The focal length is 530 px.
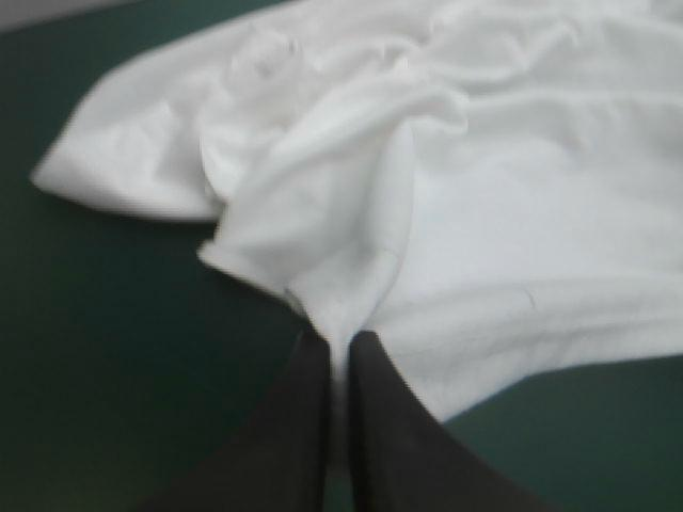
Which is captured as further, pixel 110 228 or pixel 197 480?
pixel 110 228

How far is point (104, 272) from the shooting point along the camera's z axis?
286 millimetres

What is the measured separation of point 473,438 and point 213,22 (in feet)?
0.923

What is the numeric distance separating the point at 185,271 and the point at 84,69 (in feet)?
0.462

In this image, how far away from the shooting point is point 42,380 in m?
0.271

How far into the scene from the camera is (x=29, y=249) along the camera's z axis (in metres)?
0.288

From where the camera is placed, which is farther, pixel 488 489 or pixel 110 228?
pixel 110 228

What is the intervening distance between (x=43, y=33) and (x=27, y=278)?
0.498ft

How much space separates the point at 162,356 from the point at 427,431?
0.745ft

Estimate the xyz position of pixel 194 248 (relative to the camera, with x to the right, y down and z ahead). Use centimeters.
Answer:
(-7.8, 1.0, 29.1)

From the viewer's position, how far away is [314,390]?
0.089 metres

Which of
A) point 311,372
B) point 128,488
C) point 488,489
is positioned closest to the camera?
point 488,489

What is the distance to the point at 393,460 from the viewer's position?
7.0 cm

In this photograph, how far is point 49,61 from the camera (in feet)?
1.049

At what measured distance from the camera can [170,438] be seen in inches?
10.47

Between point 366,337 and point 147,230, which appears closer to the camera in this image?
point 366,337

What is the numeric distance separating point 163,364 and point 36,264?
8.8cm

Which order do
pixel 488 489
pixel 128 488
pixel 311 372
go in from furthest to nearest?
pixel 128 488 > pixel 311 372 > pixel 488 489

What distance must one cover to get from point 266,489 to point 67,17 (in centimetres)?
34.5

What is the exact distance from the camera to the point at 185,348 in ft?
0.912

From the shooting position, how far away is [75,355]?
27.4 cm

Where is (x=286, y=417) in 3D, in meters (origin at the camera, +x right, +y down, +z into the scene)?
(-0.008, 0.029, 0.081)

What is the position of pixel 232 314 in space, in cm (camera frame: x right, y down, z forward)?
(-5.6, 4.5, 28.3)
